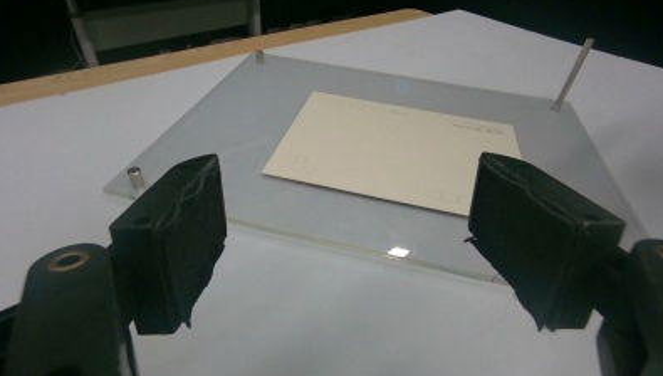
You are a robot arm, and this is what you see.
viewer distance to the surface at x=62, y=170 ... 24.1 centimetres
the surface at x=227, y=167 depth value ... 25.5 centimetres
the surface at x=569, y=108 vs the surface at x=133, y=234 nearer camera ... The surface at x=133, y=234
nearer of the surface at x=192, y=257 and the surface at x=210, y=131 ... The surface at x=192, y=257
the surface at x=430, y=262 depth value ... 20.3 centimetres
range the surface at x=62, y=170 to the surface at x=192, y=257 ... 21.8 centimetres
